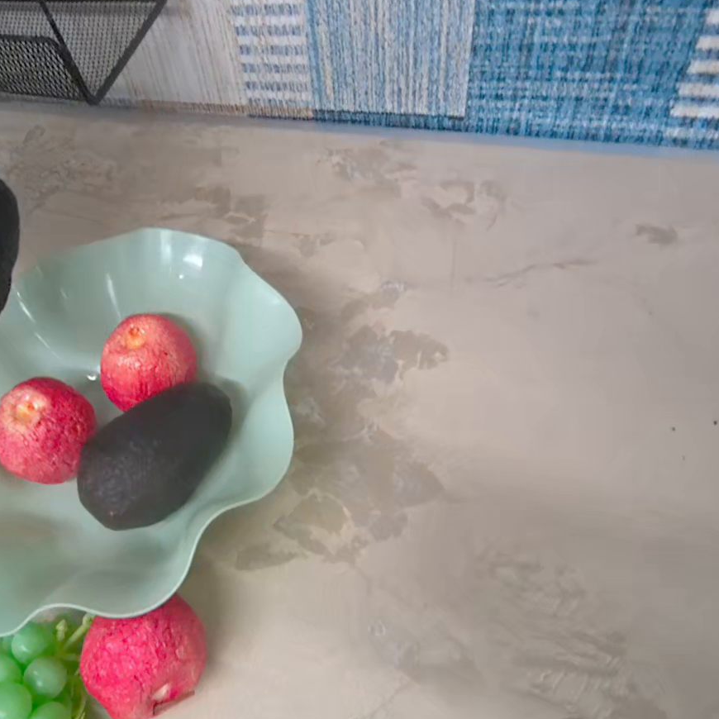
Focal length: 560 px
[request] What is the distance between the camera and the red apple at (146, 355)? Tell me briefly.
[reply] From the lens, the red apple at (146, 355) is about 31.3 cm away.
